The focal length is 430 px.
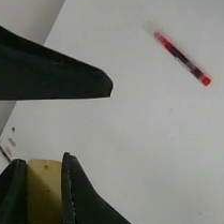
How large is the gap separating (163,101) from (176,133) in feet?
0.157

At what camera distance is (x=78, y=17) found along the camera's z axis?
2.342 ft

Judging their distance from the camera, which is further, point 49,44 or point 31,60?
point 49,44

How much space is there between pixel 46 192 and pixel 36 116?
625mm

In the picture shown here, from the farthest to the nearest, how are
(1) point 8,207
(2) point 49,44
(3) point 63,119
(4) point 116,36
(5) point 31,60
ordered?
1. (2) point 49,44
2. (3) point 63,119
3. (4) point 116,36
4. (5) point 31,60
5. (1) point 8,207

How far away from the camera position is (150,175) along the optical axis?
54.3 centimetres

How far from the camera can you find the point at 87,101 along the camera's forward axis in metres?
0.657

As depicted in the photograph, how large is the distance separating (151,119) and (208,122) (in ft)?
0.274

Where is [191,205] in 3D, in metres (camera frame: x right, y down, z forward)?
(0.089, 0.106, 0.495)

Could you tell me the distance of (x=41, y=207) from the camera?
0.129m

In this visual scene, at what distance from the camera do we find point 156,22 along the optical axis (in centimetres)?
59.0

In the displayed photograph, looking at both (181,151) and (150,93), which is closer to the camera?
(181,151)

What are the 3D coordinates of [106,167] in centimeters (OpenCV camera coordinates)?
(-0.9, 7.8, 59.8)

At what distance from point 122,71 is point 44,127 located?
0.613ft

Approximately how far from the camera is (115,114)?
0.608 m

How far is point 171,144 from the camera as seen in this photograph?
53.0 cm

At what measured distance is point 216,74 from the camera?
509 mm

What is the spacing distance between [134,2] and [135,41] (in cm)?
6.3

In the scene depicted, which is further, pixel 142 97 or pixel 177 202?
pixel 142 97

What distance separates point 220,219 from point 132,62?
9.67 inches

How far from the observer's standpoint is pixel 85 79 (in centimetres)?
16.7

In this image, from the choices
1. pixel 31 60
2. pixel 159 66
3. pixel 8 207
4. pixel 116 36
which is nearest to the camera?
pixel 8 207

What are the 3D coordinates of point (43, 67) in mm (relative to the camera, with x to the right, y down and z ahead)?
(-27, -18, 164)
